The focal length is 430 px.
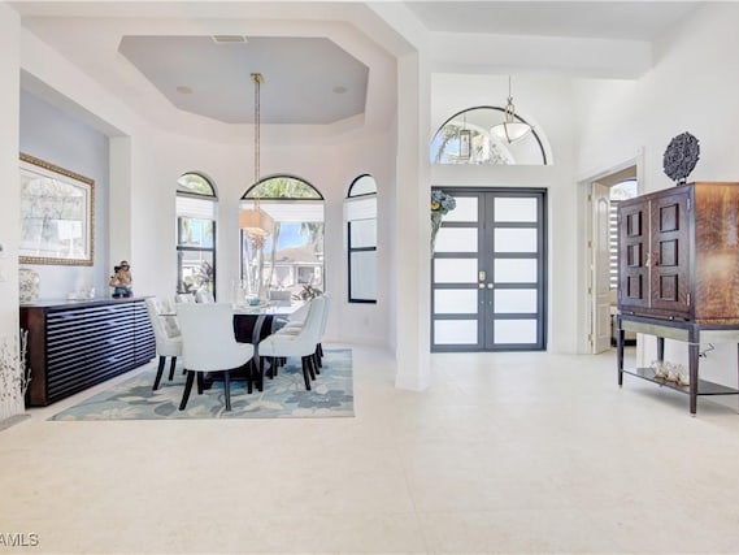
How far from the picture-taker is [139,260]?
575 centimetres

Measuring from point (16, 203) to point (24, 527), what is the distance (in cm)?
260

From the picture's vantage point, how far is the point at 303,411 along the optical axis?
11.3ft

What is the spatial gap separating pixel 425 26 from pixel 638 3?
186 centimetres

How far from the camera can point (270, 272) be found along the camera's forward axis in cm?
729

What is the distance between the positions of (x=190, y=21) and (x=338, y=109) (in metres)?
2.88

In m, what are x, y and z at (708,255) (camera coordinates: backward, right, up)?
(-3.34, 2.60, 0.17)

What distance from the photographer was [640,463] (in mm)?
2512

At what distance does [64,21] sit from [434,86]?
13.8ft

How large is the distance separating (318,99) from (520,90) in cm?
277

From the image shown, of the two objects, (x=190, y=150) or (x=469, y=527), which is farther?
(x=190, y=150)

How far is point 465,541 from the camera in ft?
5.87

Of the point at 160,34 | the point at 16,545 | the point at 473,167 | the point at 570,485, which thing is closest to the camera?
the point at 16,545

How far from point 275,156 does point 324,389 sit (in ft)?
14.5

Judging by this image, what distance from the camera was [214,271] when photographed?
7.10 meters

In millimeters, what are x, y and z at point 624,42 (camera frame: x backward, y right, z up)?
(-4440, 2604, 2406)

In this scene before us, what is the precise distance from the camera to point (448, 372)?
15.9 feet

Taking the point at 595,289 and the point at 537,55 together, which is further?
the point at 595,289

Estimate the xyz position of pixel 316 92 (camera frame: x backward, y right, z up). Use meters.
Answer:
(-5.65, -0.70, 2.43)

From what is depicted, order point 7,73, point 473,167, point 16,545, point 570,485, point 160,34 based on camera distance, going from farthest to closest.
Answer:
1. point 473,167
2. point 160,34
3. point 7,73
4. point 570,485
5. point 16,545

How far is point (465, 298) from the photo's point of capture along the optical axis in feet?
20.1

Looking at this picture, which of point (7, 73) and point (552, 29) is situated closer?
point (7, 73)

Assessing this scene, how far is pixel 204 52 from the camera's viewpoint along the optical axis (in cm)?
455
